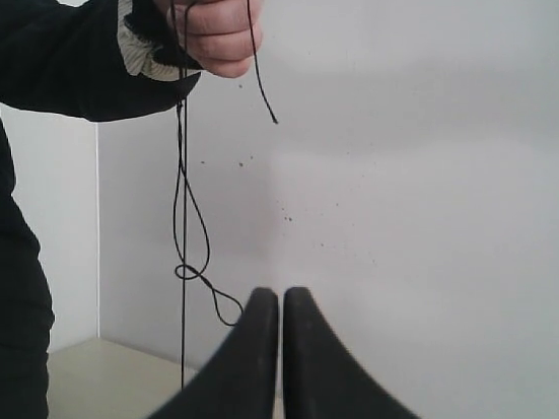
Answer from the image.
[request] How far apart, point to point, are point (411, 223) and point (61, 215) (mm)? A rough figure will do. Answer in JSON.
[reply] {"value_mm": 699}
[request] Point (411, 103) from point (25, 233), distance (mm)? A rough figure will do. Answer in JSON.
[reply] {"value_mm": 545}
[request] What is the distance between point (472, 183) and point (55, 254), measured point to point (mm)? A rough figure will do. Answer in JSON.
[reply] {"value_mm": 803}
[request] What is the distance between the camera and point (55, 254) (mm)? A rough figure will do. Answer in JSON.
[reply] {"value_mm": 1026}
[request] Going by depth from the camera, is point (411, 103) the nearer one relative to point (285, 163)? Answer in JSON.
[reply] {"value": true}
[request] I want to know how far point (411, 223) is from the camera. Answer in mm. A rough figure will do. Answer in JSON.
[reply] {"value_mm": 732}
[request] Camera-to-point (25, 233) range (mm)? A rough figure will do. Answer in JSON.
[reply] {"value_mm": 640}
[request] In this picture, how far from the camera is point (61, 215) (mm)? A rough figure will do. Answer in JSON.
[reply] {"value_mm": 1026}
